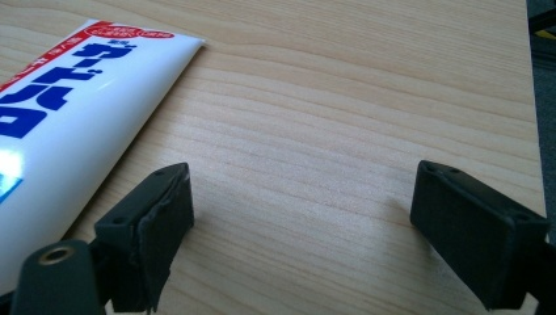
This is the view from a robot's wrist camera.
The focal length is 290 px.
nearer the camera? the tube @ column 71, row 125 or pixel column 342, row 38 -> the tube @ column 71, row 125
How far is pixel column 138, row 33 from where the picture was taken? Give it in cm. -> 13.4 cm
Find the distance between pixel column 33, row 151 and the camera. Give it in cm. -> 8.5 cm
